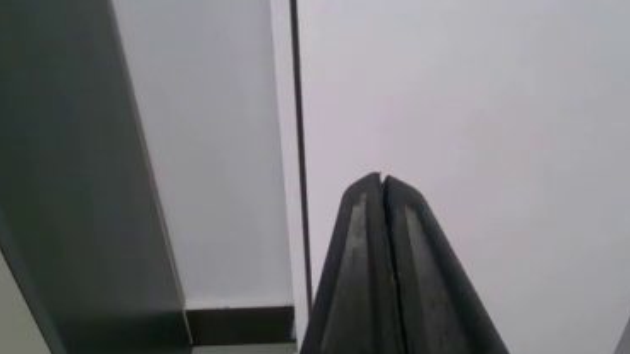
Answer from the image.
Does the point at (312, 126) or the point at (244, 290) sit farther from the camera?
point at (244, 290)
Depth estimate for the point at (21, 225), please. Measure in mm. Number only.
377
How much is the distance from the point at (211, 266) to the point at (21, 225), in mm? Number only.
373
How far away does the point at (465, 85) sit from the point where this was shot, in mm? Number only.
302
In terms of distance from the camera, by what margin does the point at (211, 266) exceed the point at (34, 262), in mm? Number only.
344
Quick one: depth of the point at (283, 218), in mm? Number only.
689
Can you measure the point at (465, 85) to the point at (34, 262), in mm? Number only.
308
